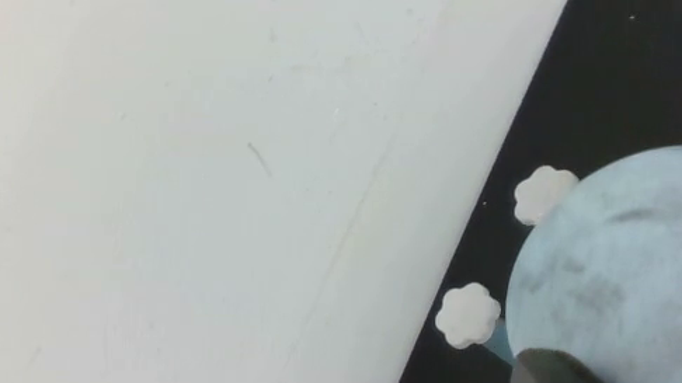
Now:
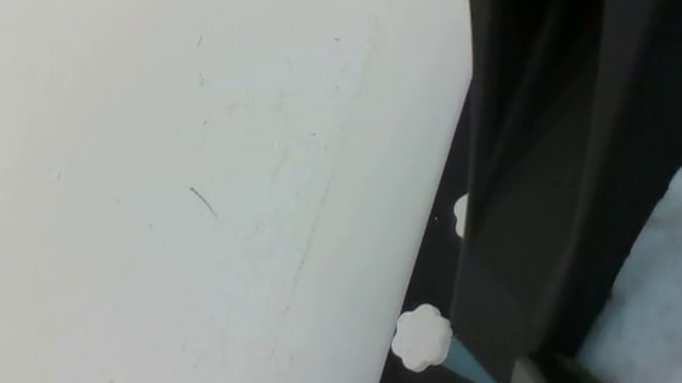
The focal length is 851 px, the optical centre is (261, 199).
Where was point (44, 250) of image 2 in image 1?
[102, 186]
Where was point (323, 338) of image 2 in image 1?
[360, 308]
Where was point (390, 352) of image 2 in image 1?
[430, 329]
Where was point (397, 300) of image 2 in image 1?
[437, 278]
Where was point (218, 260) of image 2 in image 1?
[267, 217]
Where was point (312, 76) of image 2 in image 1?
[381, 44]
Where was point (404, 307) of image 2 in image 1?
[447, 285]
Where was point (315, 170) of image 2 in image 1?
[372, 140]
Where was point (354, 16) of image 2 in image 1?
out of view
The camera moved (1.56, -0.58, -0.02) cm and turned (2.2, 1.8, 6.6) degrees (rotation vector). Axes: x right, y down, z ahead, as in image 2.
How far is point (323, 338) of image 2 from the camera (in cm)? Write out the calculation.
Same point in image 1: (360, 308)
Lens distortion: small
Without the rotation = (360, 308) rotated by (-2.2, -1.8, -6.6) degrees = (347, 330)
Parallax in x = 347 - 323 = 24 px
Pixels from centre = 347 - 261 = 86 px
Depth = (focal length * move right - pixels from centre * move ahead) / parallax = (851 * 1.56 - 86 * (-0.02)) / 24 = (1327.56 - (-1.72)) / 24 = 1329.28 / 24 = 55.4 cm
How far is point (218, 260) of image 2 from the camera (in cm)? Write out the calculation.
Same point in image 1: (267, 217)
Lens distortion: small
Without the rotation = (267, 217) rotated by (-2.2, -1.8, -6.6) degrees = (244, 250)
Parallax in x = 244 - 218 = 26 px
Pixels from centre = 244 - 261 = -17 px
Depth = (focal length * move right - pixels from centre * move ahead) / parallax = (851 * 1.56 - (-17) * (-0.02)) / 26 = (1327.56 - 0.34) / 26 = 1327.22 / 26 = 51.0 cm
